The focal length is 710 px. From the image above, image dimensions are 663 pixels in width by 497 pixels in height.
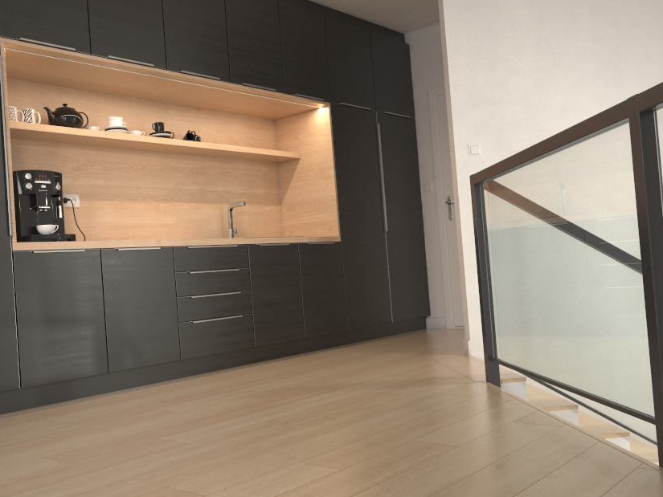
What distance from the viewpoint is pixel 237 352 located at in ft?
15.4

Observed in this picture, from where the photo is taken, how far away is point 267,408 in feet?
10.4

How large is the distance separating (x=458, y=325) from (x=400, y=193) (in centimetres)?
127

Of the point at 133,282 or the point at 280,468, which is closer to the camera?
the point at 280,468

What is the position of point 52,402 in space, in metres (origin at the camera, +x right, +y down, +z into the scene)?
(-1.46, 0.81, 3.69)

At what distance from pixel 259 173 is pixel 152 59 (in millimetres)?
1635

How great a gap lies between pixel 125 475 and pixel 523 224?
177 cm

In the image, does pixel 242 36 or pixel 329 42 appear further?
pixel 329 42

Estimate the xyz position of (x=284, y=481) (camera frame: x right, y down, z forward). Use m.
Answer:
(-0.13, 0.67, 2.03)

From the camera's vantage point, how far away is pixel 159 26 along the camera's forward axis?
435 centimetres

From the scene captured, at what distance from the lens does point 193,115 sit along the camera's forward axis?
5271mm

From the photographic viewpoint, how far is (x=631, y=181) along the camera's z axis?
6.66 ft

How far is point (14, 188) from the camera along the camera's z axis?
373cm

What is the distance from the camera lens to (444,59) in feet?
14.9

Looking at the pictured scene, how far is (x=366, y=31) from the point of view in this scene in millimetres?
6030

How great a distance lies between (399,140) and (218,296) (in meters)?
2.50

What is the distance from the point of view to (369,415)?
286cm

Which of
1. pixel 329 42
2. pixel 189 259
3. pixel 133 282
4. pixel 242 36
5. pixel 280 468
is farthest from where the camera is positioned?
pixel 329 42

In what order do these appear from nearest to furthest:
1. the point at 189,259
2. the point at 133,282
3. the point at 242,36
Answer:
the point at 133,282, the point at 189,259, the point at 242,36

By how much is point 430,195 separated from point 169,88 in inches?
105

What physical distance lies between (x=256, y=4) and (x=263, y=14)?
0.26ft

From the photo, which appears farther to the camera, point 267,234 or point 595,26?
point 267,234

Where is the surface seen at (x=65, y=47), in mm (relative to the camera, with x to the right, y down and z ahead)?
(-1445, -1091, 3836)
